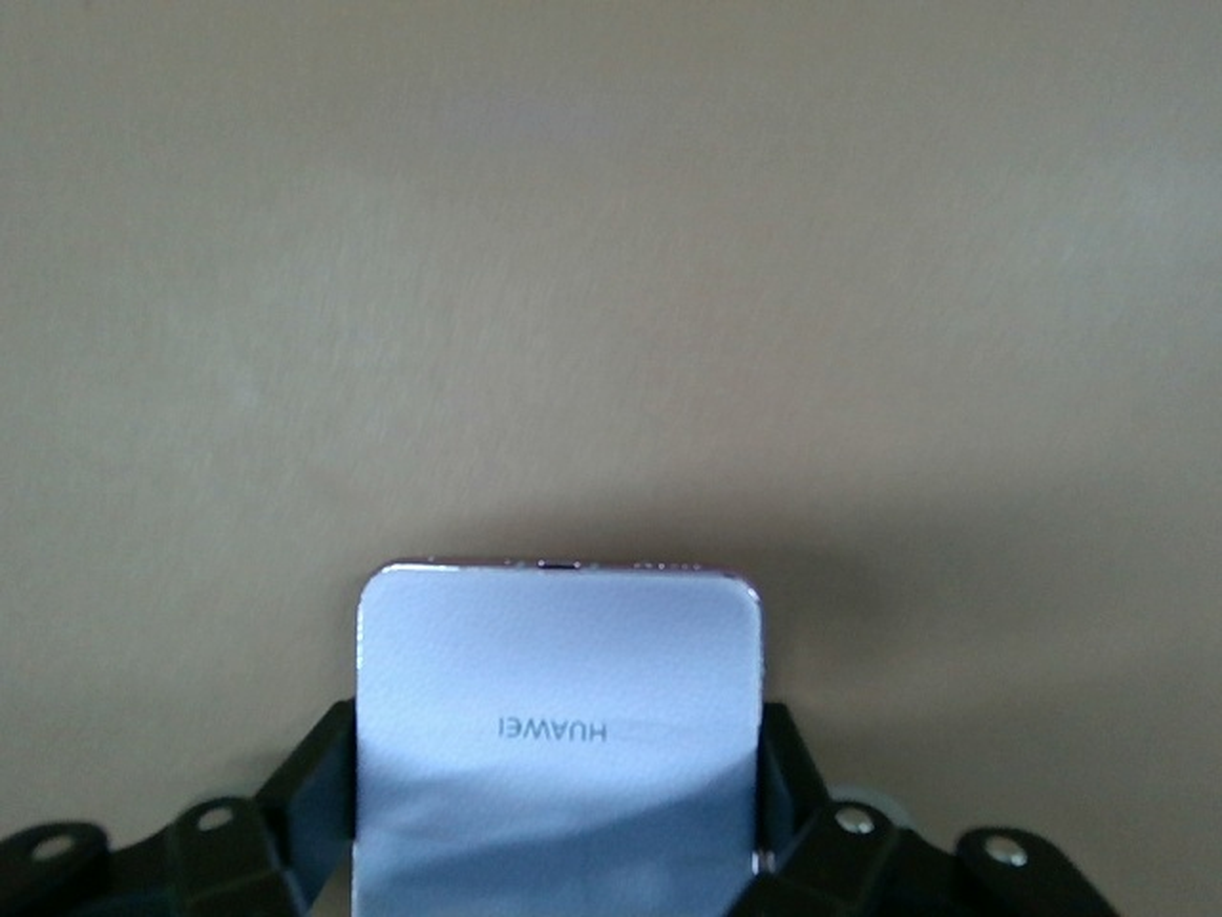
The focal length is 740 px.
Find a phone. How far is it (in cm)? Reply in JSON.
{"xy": [558, 715], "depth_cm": 13.0}
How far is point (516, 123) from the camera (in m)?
0.155
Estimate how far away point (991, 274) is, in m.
0.157
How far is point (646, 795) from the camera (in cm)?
12.9
